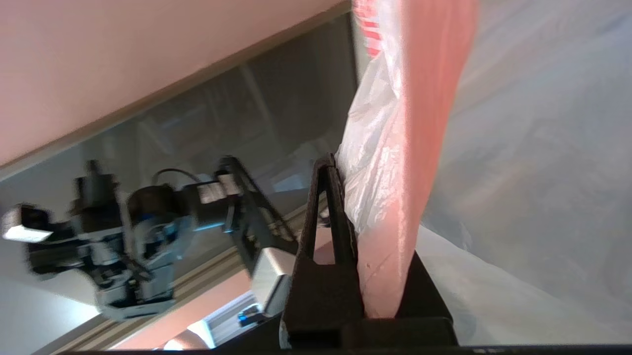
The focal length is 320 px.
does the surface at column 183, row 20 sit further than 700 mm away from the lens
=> Nope.
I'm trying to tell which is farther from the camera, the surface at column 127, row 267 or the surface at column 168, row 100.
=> The surface at column 168, row 100.
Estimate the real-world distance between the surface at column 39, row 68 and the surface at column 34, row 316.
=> ~661 mm.
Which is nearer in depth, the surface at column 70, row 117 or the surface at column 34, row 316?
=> The surface at column 70, row 117.
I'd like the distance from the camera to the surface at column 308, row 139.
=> ~874 mm.
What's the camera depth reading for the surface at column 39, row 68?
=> ~487 mm.
